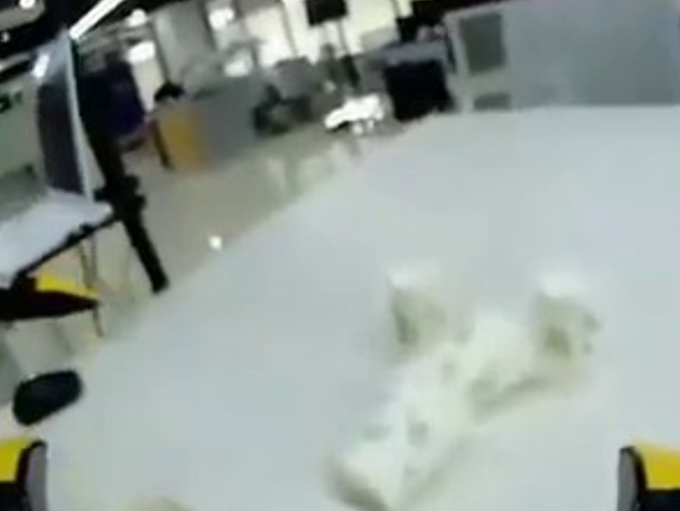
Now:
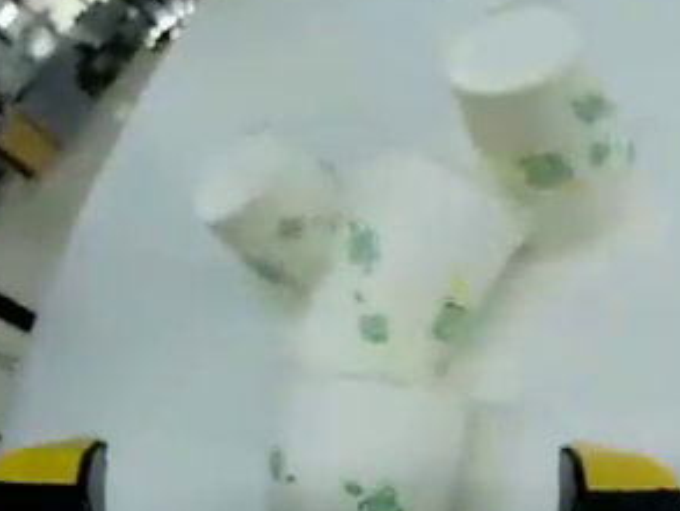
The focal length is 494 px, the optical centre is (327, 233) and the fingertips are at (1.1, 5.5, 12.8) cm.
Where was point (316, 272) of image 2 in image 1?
[431, 341]
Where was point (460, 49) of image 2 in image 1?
[551, 272]
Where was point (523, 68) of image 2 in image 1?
[568, 291]
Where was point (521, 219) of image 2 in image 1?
[535, 362]
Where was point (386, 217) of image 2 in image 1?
[479, 331]
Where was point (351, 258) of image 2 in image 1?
[454, 342]
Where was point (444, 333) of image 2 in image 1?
[476, 395]
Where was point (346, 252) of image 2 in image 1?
[453, 338]
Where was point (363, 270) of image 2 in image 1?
[457, 346]
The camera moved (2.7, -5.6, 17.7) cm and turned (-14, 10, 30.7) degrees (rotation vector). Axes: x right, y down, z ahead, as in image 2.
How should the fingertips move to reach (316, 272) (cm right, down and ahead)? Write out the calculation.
Match in image 1: (431, 341)
Lens distortion: small
Corrected for the turn = (431, 341) rotated by (14, -10, -30.7) degrees = (354, 180)
Parallax in y = 180 - 272 = -92 px
Pixels from centre = 180 - 233 = -53 px
Depth = (focal length * move down - pixels from centre * move ahead) / parallax = (494 * (-5.6) - (-53) * 17.7) / (-92) = (-2766.4 - (-938.1)) / (-92) = -1828.3 / (-92) = 19.9 cm
Right of the camera = (x - centre x) * depth / focal length = (316 - 327) * 19.9 / 494 = -0.4 cm
Down from the camera = (y - centre y) * depth / focal length = (272 - 233) * 19.9 / 494 = 1.6 cm
Offset = (right, down, depth) - fingertips = (-0.4, 1.6, 19.9) - (1.1, 5.5, 12.8) = (-1.5, -3.9, 7.1) cm
Between the fingers? no
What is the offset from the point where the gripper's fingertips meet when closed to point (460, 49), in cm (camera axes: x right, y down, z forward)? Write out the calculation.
Match in image 1: (551, 272)
Lens distortion: too large to triangulate
Estimated depth ~ 16.0 cm
Right of the camera ~ 4.7 cm
Down from the camera ~ -6.4 cm
Offset = (right, down, depth) - fingertips = (4.7, -6.4, 16.0) - (1.1, 5.5, 12.8) = (3.6, -11.9, 3.2) cm
Between the fingers? no
